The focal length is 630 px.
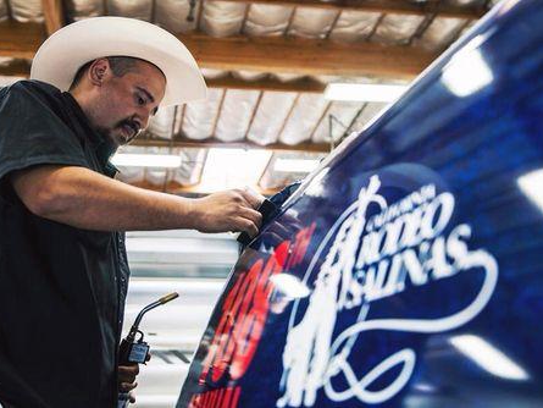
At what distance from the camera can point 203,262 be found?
512 cm

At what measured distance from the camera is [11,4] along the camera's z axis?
18.8 feet

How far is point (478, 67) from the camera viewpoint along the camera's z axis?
574 mm

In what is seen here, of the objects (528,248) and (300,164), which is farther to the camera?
(300,164)

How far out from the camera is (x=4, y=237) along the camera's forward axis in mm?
1248

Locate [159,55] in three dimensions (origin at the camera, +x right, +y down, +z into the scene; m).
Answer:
(-0.33, -0.43, 1.82)

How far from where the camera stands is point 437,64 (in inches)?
26.4

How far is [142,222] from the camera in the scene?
47.2 inches

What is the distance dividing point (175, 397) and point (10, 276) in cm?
333

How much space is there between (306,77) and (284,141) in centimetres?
156

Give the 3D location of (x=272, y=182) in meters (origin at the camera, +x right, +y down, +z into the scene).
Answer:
(0.02, -0.35, 10.38)

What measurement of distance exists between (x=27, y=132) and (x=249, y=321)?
0.57m

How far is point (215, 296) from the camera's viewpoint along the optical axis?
16.2 ft

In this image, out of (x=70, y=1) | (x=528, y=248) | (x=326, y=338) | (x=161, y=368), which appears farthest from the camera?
(x=70, y=1)

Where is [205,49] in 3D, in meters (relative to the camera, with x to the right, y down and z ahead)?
(-0.67, -1.56, 6.34)

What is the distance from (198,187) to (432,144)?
9853 mm

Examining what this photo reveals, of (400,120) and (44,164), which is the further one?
(44,164)

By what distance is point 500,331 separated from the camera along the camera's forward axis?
0.44 m

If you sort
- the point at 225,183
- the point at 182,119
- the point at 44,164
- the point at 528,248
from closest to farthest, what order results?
1. the point at 528,248
2. the point at 44,164
3. the point at 182,119
4. the point at 225,183

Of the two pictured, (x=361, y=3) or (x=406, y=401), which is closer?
(x=406, y=401)

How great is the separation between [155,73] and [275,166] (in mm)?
7861

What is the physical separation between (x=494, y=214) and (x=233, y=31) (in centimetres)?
616

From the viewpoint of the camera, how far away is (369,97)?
7.03 metres
